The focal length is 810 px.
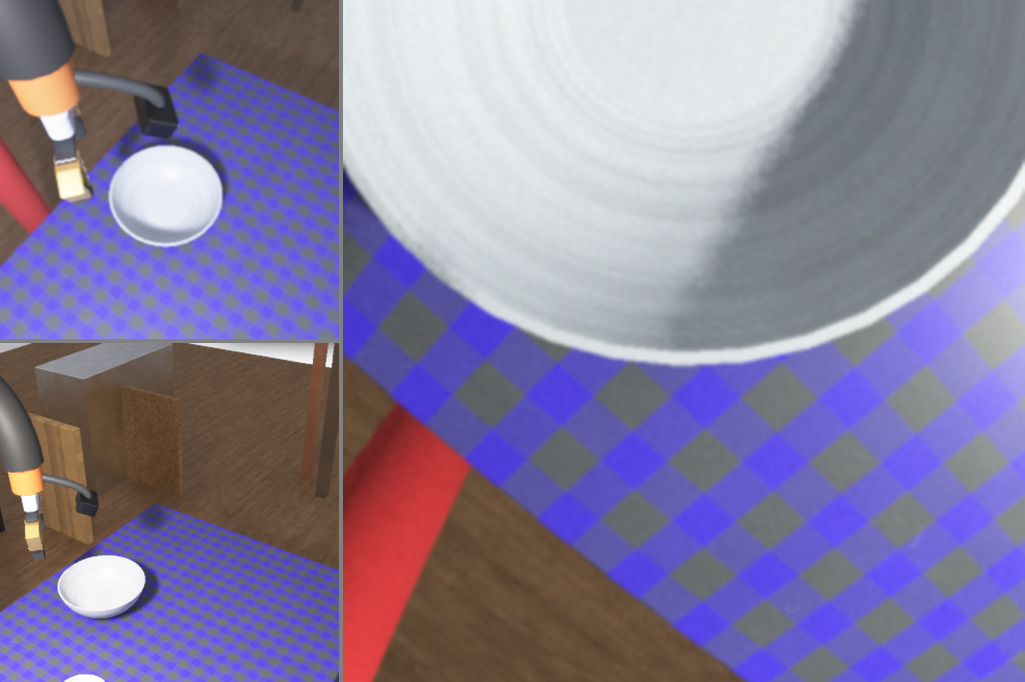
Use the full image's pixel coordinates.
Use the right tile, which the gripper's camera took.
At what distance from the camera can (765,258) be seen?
0.21 metres

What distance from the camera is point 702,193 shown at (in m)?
0.22

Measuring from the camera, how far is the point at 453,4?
0.19m

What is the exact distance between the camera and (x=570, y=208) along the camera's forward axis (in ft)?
0.69

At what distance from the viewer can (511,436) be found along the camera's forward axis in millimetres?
256

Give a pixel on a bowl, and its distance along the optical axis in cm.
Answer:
[692, 63], 21.1 cm

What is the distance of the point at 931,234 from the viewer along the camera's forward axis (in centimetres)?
18.4

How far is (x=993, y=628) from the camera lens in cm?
28.3

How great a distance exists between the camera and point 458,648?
148.1 centimetres
